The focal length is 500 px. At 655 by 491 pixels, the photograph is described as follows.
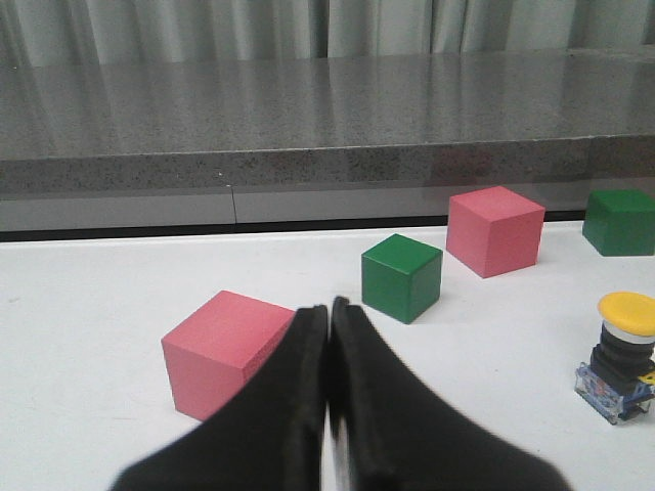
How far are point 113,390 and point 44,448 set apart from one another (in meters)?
0.054

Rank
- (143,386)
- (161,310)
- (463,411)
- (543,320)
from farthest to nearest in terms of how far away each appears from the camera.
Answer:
(161,310), (543,320), (143,386), (463,411)

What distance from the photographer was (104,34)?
1.049 meters

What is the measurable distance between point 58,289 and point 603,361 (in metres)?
0.453

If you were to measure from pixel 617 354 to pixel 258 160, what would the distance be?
35.7 centimetres

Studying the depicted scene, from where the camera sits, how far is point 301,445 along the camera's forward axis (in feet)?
0.214

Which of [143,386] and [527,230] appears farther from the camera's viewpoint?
[527,230]

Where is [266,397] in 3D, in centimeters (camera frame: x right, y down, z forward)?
(-1.0, 2.7, 7.8)

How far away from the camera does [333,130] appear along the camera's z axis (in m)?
0.569

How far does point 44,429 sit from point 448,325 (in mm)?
296

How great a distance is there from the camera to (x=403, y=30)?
105.1 centimetres

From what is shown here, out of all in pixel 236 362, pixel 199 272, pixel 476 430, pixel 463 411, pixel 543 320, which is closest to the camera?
pixel 476 430

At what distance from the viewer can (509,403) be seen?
333 millimetres

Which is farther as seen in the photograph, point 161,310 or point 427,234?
point 427,234

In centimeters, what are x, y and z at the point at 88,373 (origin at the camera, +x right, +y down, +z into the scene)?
(-17.6, 11.1, 37.2)

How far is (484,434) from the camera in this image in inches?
2.61

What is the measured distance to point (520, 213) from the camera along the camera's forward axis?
44.8cm

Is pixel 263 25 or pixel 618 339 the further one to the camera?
pixel 263 25

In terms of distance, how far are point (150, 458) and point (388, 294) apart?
0.356 metres

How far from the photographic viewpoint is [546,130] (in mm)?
534

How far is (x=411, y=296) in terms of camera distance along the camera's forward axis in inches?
15.61

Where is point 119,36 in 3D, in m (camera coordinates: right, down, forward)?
(-0.440, -0.393, 1.065)

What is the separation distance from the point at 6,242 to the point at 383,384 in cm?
60.1
